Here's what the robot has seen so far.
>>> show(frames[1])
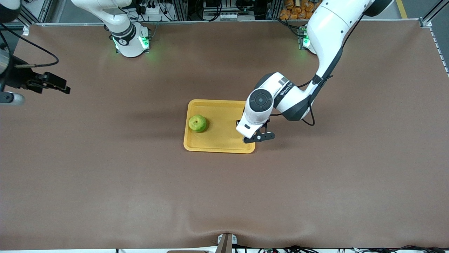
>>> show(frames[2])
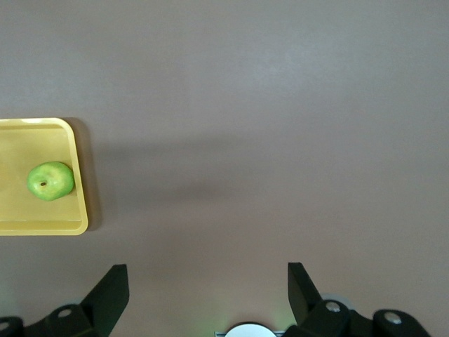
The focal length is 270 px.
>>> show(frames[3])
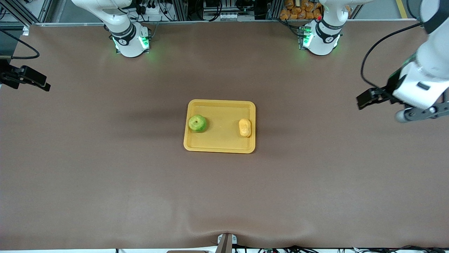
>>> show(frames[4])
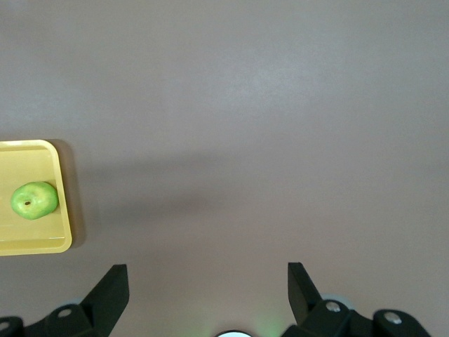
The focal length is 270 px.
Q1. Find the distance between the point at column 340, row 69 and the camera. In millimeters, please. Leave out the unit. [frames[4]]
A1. 577

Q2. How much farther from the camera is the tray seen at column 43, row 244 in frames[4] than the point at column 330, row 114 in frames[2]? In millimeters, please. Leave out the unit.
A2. 92

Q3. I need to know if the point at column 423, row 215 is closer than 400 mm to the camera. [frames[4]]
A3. No

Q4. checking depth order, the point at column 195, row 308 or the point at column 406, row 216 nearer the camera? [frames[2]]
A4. point at column 406, row 216

